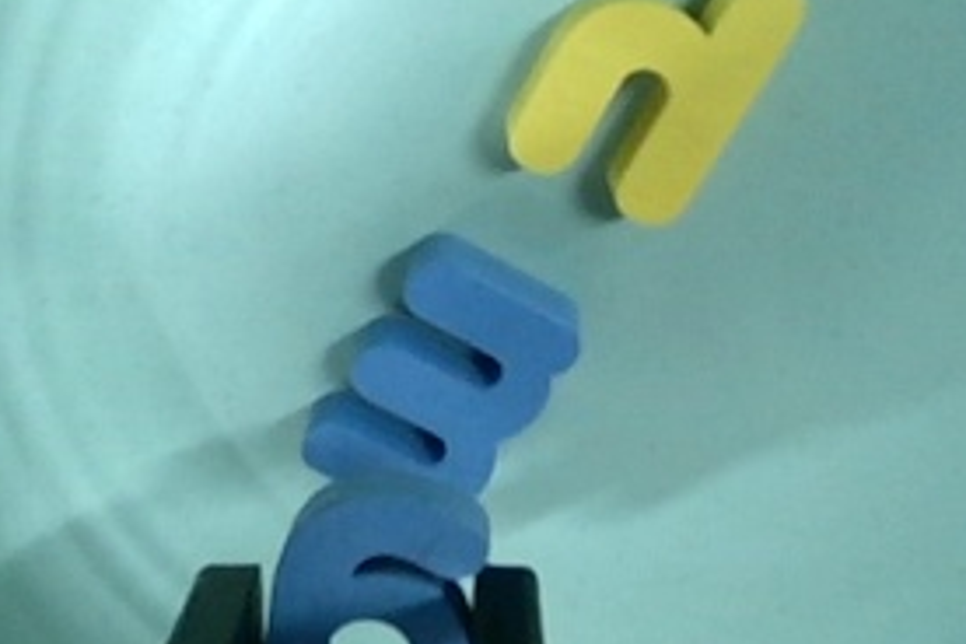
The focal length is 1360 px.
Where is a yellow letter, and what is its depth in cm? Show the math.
Location: (614, 36)
Opposite edges: (564, 14), (736, 122)
Apparent span = √((736 − 564)² + (122 − 14)²) = 203 px
Real span ≈ 2.4 cm
Distance from the camera = focal length × real span / apparent span = 1360 × 2.4 / 203 = 16.1 cm
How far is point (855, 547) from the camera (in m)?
0.190
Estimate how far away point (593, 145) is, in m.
0.169
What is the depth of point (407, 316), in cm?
17.8
